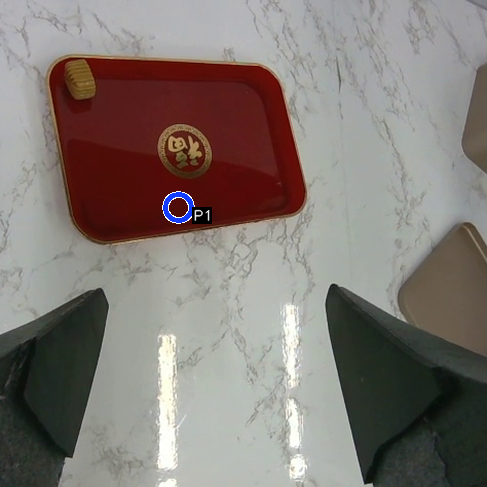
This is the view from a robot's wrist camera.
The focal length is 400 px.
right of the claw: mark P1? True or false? false
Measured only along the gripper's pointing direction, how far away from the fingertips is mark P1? 19.2cm
